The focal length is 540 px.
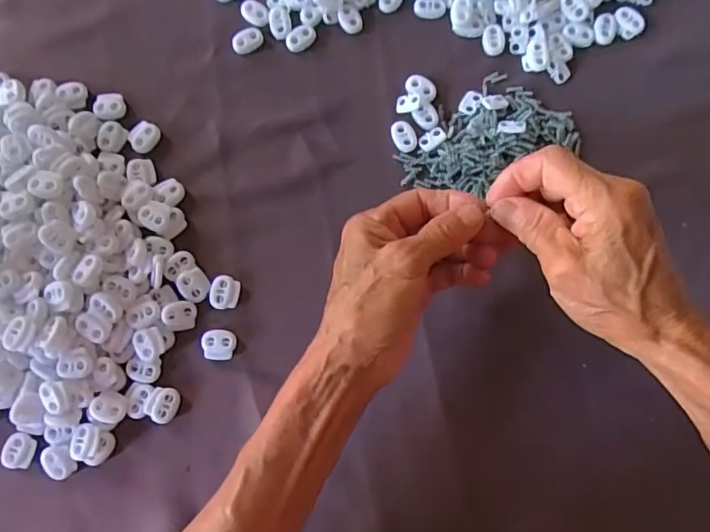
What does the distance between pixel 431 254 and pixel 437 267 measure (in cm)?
4.7

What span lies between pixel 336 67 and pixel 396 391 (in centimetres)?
22.9

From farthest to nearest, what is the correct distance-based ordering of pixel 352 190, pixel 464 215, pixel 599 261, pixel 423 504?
1. pixel 352 190
2. pixel 423 504
3. pixel 464 215
4. pixel 599 261

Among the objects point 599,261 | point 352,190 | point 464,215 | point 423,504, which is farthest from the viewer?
point 352,190

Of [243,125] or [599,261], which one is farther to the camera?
[243,125]

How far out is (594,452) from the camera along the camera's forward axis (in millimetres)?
343

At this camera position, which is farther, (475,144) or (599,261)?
(475,144)

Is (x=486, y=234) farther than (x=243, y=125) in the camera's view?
No

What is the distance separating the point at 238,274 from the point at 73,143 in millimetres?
145

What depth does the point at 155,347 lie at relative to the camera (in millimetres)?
346

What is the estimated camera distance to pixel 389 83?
37.9 cm

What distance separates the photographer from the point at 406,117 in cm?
37.5

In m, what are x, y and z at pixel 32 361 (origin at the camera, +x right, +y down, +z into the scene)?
(-0.204, 0.060, 0.340)

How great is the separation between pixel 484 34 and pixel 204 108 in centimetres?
20.5

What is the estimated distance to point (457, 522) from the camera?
0.334 metres

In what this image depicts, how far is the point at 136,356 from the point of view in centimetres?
35.0

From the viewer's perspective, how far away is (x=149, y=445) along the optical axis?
1.141ft

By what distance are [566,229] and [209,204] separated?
23.0 cm

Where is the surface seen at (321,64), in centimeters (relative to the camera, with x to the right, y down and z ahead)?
(-2.4, -14.4, 38.5)

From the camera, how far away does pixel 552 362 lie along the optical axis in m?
0.347

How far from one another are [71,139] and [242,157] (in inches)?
4.54

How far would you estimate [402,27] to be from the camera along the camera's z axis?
38.8cm

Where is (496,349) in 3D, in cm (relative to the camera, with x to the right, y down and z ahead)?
(9.2, 5.4, 35.0)
